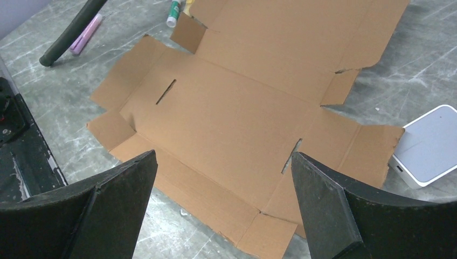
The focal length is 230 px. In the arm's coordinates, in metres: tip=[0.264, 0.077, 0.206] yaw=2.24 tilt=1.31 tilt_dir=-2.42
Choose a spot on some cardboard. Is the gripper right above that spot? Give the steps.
Cardboard: pixel (217, 105)
Going straight down, the gripper lands at: (259, 200)
Error right in the image: about -0.063 m
Error up in the image: about 0.157 m
Image right, in the arm's axes = (cos(yaw), sin(yaw)) = (cos(2.24), sin(2.24)) = (-0.620, 0.784)
Image up, in the arm's axes = (-sin(yaw), cos(yaw)) = (-0.784, -0.620)
Move = error right * image right + error up * image up = -0.063 * (-0.620, 0.784) + 0.157 * (-0.784, -0.620) = (-0.084, -0.147) m
New position = tip + move = (0.264, 0.077) + (-0.084, -0.147) = (0.180, -0.070) m
Distance to move = sqrt((-0.084)^2 + (-0.147)^2) = 0.169 m
Lined up (within 0.02 m)? 0.169 >= 0.02, so no
